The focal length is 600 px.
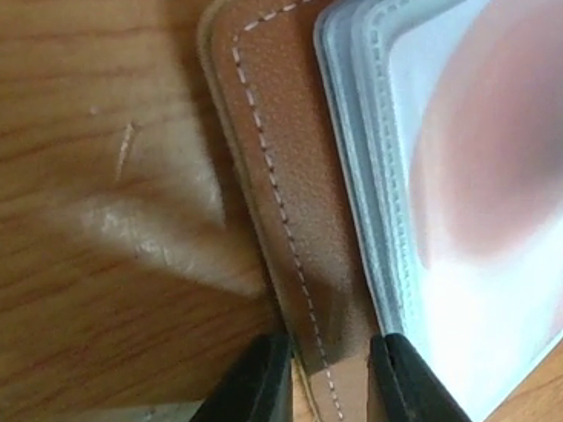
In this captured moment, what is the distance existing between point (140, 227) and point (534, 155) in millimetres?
63

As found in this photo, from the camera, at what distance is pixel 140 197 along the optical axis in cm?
7.5

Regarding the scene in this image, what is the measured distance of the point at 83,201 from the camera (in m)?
0.071

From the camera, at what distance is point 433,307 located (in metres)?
0.094

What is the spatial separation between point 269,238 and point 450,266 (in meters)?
0.029

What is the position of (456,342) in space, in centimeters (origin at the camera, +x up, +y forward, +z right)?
(-2.2, 10.3, 3.0)

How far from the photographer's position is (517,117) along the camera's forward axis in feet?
0.289

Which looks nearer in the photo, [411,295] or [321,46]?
[321,46]

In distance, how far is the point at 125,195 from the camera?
0.074 metres

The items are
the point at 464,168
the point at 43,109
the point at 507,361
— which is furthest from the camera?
the point at 507,361

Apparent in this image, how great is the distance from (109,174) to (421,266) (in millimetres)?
46

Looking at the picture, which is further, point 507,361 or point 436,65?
point 507,361

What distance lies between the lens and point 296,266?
8.6 cm

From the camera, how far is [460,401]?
0.113m

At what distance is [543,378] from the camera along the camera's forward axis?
0.537ft

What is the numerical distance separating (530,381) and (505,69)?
0.348 feet

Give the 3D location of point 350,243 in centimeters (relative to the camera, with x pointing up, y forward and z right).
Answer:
(-0.5, 8.7, 1.0)

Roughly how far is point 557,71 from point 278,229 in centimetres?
5.0

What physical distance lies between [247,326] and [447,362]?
36 millimetres

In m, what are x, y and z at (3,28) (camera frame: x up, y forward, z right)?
(0.018, 0.059, -0.027)

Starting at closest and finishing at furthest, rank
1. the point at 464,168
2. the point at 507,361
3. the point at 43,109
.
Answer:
the point at 43,109
the point at 464,168
the point at 507,361

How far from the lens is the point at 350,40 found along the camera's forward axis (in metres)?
0.066

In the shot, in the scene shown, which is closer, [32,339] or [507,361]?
[32,339]
